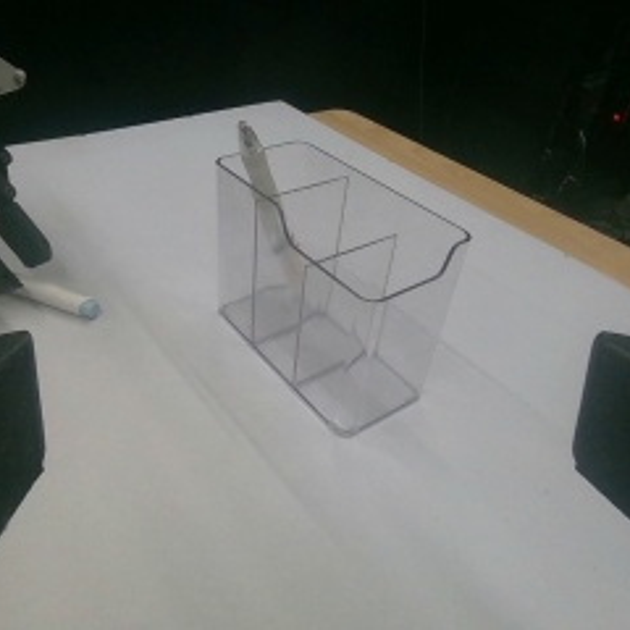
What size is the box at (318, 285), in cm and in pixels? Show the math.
Physical size ~ 13.2 cm
Edge pixels: (219, 232), (433, 348)
Size in the image = sqrt((433 - 219)**2 + (348 - 232)**2) = 243 px
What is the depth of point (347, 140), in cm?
60.8
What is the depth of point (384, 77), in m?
1.44
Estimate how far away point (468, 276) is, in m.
0.41
